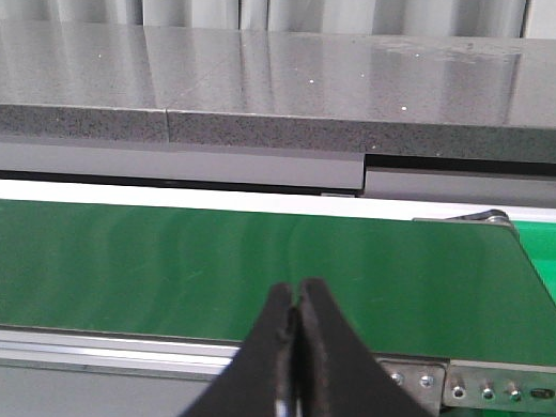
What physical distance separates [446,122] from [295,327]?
50.2 cm

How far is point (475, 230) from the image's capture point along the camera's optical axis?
396mm

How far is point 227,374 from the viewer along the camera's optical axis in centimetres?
7.9

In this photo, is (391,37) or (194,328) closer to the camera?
(194,328)

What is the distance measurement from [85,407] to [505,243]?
0.987ft

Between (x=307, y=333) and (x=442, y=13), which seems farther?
(x=442, y=13)

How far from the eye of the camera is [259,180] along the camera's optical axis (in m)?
0.615

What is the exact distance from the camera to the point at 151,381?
1.050 ft

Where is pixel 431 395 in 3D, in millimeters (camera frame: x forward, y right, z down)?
(284, 81, 98)

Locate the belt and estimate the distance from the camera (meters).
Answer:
(224, 256), 0.366 meters

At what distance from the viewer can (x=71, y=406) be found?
0.334 metres

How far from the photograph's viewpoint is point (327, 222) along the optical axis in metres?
0.404

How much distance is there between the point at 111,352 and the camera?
0.987ft

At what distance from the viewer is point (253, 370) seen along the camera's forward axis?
0.080 meters

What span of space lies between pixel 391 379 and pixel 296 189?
54.6cm

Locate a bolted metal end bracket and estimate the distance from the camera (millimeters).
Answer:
(522, 388), 275 millimeters

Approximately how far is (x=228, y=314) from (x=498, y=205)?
0.404 meters

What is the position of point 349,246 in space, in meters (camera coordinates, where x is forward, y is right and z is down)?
(0.374, 0.051, 0.027)

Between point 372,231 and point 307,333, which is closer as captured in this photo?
point 307,333
